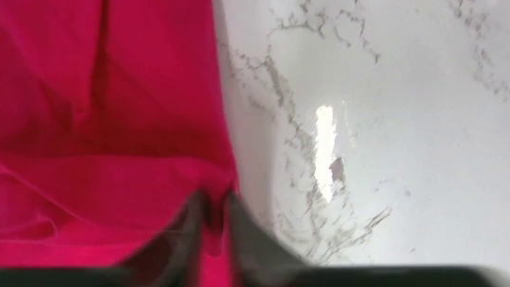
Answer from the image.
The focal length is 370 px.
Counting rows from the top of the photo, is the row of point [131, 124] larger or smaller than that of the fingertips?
smaller

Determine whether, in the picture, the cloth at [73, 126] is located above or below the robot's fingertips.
above

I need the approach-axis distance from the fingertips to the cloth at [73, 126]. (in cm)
5.9

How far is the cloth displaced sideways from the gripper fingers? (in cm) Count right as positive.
-7.7

